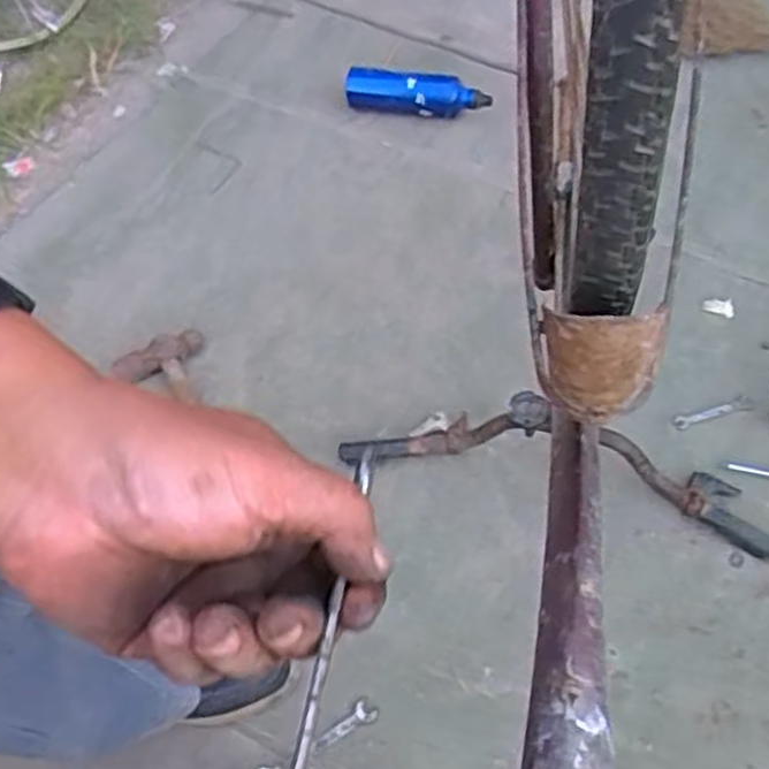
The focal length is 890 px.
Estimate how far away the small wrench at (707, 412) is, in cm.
117.0
